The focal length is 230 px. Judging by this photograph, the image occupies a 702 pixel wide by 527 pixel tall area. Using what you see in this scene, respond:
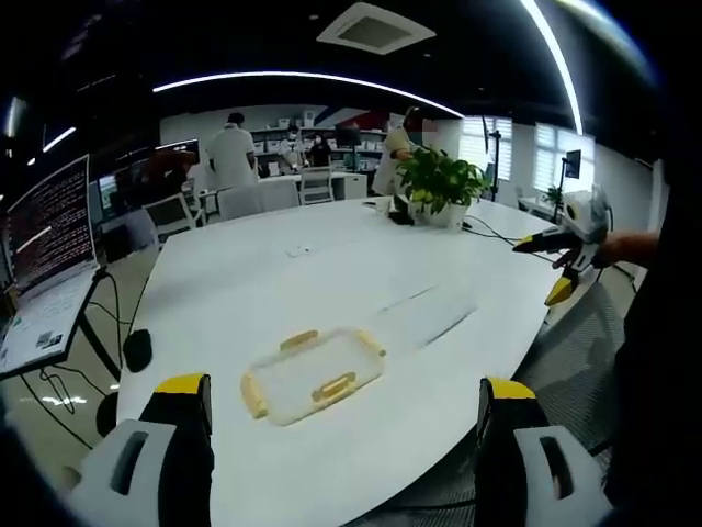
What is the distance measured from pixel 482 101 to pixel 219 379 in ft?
21.41

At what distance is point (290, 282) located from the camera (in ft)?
1.66

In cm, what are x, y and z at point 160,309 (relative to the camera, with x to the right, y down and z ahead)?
(-42.4, 8.5, 39.8)

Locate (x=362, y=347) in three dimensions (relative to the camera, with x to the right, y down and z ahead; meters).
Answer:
(0.023, 0.114, 0.339)

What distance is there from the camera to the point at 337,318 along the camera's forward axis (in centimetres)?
39.9

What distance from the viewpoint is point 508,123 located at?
12.237 ft

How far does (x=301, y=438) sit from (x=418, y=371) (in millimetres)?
181

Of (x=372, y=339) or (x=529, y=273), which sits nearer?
(x=372, y=339)

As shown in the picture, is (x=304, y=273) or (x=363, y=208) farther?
(x=363, y=208)

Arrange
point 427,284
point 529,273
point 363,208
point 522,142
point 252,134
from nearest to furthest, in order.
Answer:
point 427,284 → point 529,273 → point 363,208 → point 522,142 → point 252,134

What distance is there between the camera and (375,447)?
0.20m

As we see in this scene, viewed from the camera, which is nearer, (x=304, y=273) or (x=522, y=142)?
(x=304, y=273)

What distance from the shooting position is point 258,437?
0.20 meters

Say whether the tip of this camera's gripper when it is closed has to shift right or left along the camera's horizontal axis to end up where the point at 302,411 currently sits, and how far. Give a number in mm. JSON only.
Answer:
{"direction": "left", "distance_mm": 52}

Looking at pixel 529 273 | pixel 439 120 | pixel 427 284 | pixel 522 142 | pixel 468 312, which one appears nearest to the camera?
pixel 468 312

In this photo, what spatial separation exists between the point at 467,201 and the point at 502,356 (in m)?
0.71

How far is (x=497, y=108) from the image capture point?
12.290 feet

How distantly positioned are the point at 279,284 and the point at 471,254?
566mm

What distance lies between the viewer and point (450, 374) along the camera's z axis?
0.28 meters

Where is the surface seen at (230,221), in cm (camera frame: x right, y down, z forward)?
(-56.9, -24.8, 102.1)

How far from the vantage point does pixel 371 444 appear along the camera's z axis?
203 mm

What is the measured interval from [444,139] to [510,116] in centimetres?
216.8

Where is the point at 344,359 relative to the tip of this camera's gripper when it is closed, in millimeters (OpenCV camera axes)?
(0, 75, 193)

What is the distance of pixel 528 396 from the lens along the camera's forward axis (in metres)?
0.07

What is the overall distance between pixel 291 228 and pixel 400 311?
586 millimetres

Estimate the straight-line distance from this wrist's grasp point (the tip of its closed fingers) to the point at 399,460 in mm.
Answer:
171

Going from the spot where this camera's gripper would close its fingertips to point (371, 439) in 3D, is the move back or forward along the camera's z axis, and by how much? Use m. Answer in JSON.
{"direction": "forward", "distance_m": 0.083}
